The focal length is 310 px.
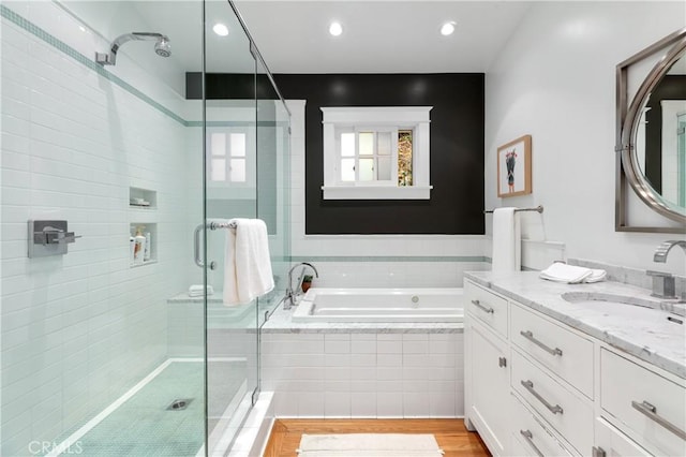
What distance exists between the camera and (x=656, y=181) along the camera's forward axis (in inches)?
48.8

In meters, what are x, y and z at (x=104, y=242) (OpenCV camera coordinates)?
(-1.29, 0.08, 1.70)

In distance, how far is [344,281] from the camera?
2.92 metres

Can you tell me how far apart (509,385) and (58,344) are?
2.02 meters

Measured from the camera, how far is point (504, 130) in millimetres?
2520

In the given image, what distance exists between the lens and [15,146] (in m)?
1.27

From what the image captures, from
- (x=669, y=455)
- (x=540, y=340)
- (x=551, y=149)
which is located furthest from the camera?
(x=551, y=149)

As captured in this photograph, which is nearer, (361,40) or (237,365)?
(237,365)

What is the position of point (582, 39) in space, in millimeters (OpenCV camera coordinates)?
(1243, -982, 1633)

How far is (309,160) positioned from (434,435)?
7.50ft

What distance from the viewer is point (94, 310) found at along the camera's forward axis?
5.42 ft

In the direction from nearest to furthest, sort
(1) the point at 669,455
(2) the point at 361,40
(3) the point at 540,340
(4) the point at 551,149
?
(1) the point at 669,455 → (3) the point at 540,340 → (4) the point at 551,149 → (2) the point at 361,40

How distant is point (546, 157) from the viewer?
196cm

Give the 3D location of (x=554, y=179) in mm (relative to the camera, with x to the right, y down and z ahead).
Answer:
(1267, -292, 1883)

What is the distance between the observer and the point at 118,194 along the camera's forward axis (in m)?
1.76

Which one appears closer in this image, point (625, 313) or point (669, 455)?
point (669, 455)

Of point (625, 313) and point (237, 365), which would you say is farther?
point (237, 365)

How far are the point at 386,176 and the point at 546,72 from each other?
4.68ft

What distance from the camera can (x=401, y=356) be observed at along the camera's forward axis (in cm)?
192

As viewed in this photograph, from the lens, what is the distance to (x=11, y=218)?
126cm

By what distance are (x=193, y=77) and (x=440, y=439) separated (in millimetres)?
2325

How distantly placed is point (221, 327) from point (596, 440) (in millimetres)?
1411

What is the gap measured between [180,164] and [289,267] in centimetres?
135
